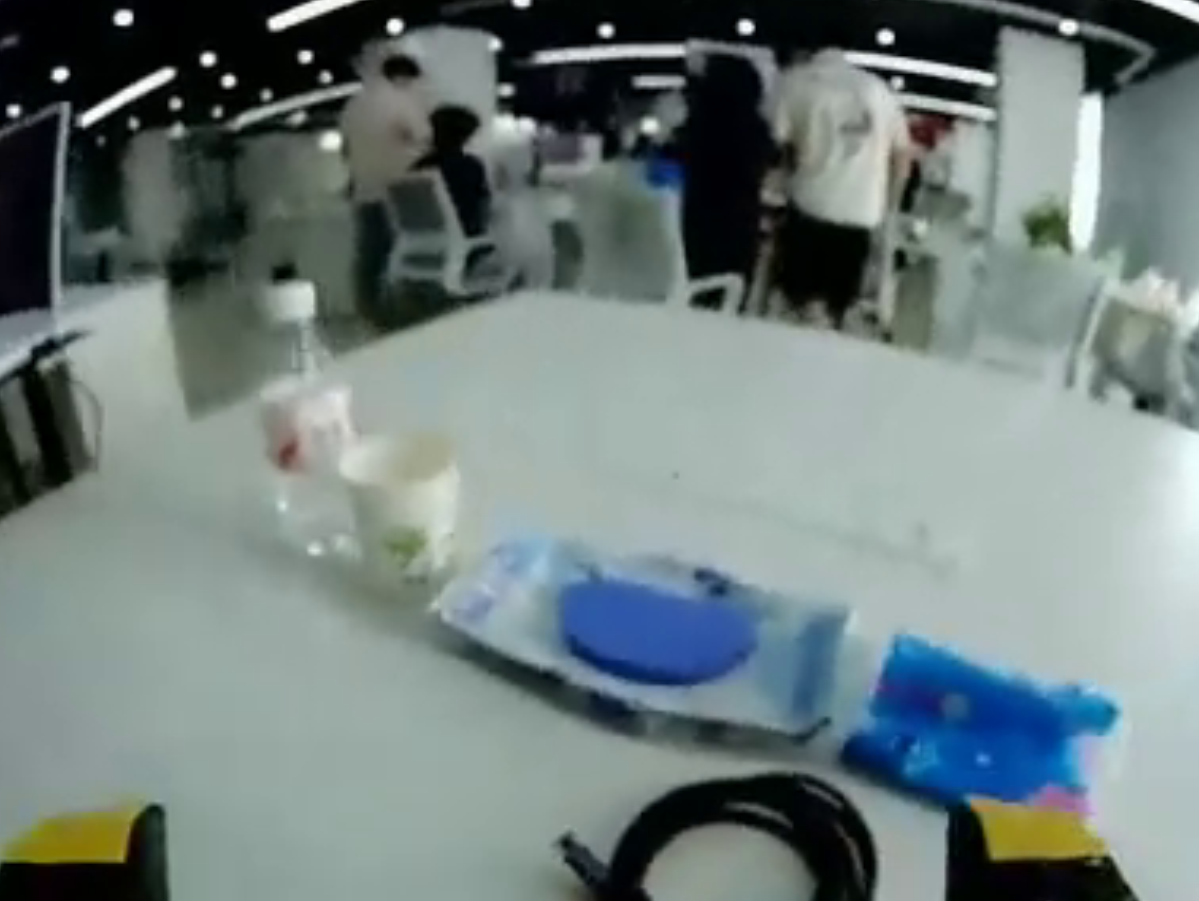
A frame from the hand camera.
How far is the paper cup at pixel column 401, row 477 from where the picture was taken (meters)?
That's 0.387m.
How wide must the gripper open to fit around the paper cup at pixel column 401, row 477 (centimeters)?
5.7cm
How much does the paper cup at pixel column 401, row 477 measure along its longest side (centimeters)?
Somewhere around 9.0cm.
